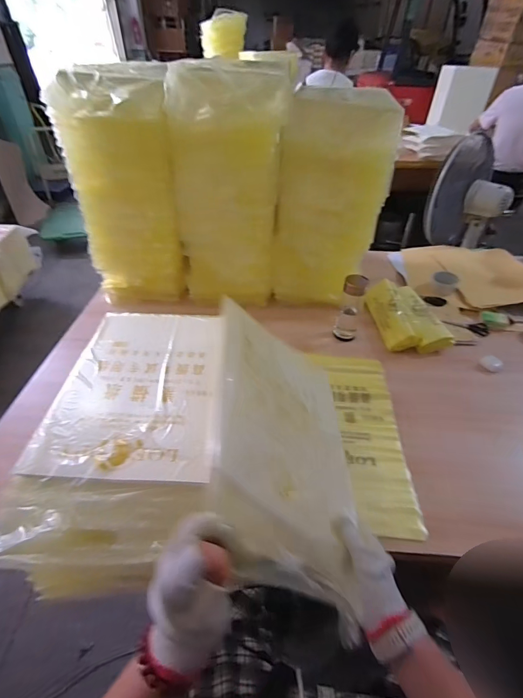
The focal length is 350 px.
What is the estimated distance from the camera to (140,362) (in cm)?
62.4

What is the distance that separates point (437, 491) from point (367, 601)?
651 millimetres

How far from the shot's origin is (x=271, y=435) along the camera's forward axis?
45.4cm

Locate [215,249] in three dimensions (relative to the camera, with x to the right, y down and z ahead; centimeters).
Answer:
(-14.4, -30.4, 108.5)

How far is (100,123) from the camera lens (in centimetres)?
79.6

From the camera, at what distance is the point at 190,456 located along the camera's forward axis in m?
0.475

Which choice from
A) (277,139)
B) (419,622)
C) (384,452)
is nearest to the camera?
(419,622)

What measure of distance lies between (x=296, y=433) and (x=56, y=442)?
34.5 centimetres

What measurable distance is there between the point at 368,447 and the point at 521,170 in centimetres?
220.3

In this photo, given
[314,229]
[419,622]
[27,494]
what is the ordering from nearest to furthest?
[419,622], [27,494], [314,229]

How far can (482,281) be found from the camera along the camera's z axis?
1270mm

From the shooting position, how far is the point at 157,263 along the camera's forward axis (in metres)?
1.105

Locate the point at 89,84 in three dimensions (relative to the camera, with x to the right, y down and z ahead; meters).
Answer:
(-0.385, -0.588, 0.792)

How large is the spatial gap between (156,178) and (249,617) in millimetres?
1001

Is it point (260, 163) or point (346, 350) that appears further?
point (346, 350)

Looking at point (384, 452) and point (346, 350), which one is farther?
point (346, 350)

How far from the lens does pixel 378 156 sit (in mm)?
901

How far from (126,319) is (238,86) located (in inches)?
21.97

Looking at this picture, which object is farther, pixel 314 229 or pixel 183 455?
pixel 314 229

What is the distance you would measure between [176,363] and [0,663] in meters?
1.218

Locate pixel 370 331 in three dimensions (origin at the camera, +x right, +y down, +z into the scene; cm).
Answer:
(32.8, -5.0, 105.3)

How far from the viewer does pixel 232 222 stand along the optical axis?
3.362ft

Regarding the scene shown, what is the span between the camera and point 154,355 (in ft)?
2.100
